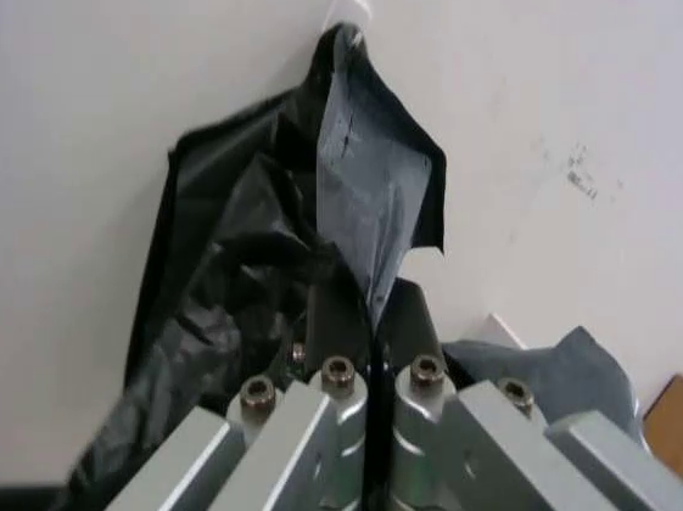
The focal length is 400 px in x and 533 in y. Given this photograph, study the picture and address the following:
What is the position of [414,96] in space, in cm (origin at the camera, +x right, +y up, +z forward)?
(9.7, 15.8, 53.6)

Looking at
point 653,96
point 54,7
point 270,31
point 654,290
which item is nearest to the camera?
point 54,7

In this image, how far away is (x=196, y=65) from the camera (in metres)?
0.407

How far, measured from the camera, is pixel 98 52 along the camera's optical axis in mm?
364

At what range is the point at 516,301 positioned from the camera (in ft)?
2.719

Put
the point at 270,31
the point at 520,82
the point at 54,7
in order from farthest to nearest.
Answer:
the point at 520,82
the point at 270,31
the point at 54,7

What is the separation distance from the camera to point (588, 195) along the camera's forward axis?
799 millimetres

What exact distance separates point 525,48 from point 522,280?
0.356m

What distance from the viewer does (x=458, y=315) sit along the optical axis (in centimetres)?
76.3

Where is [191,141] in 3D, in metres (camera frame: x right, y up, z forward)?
(-0.163, 0.093, 0.424)

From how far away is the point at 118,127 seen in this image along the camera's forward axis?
0.395 metres

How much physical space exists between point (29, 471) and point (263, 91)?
0.484 meters

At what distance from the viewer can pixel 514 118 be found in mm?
634

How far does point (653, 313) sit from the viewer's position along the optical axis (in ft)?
3.218

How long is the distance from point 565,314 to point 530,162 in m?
0.387

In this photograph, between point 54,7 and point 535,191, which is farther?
point 535,191

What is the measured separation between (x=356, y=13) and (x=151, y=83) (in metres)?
0.232

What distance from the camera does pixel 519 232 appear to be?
748 millimetres

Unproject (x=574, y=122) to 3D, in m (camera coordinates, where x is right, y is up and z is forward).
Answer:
(0.398, 0.171, 0.698)

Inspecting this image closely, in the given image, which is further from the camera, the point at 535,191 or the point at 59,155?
the point at 535,191

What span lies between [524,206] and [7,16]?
73.6 cm

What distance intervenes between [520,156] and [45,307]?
2.287 ft

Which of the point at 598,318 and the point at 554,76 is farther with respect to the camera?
the point at 598,318
